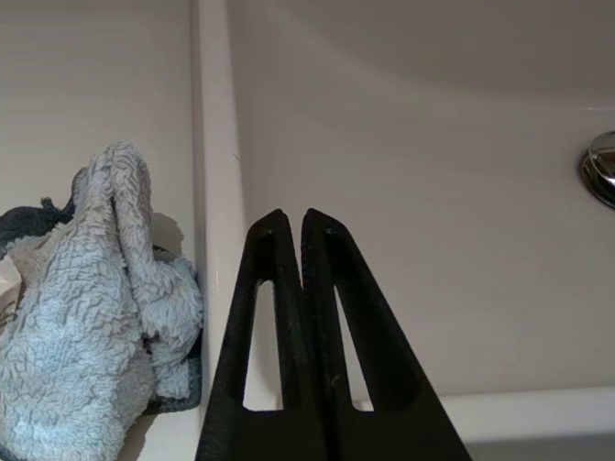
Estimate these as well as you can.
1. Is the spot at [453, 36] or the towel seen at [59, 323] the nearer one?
The towel seen at [59, 323].
